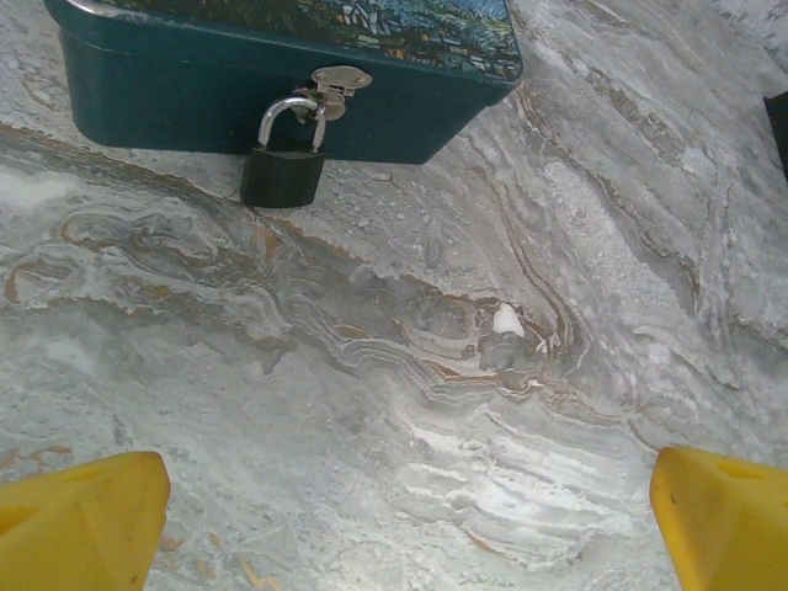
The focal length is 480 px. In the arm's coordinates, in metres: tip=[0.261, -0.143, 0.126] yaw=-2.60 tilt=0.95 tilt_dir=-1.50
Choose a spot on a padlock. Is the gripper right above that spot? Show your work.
Padlock: at (282, 174)
Spot straight below the gripper: (245, 472)
Error right in the image ≈ -0.005 m (as if seen from straight overhead; perspective puts the point's pixel right of the landing spot)
Error up in the image ≈ 0.114 m
Image right, in the arm's axes = (cos(yaw), sin(yaw)) = (cos(-2.60), sin(-2.60)) = (-0.857, -0.516)
Image up, in the arm's axes = (-sin(yaw), cos(yaw)) = (0.516, -0.857)
Move = error right × image right + error up × image up = -0.005 × (-0.857, -0.516) + 0.114 × (0.516, -0.857) = (0.063, -0.095) m
Goal = tip + move = (0.261, -0.143) + (0.063, -0.095) = (0.324, -0.238) m
Length of the move = √(0.063² + (-0.095)²) = 0.114 m
Lined up (within 0.02 m)? 0.114 ≥ 0.02, so no
